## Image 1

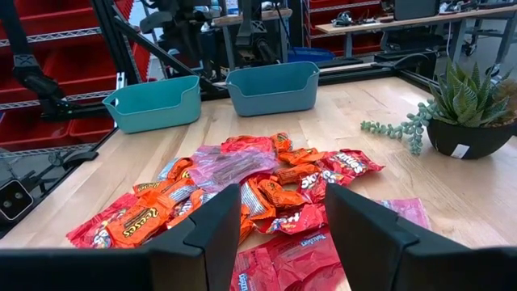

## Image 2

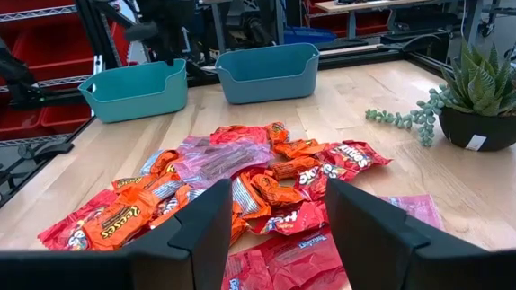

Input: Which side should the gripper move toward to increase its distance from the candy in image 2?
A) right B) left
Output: A)
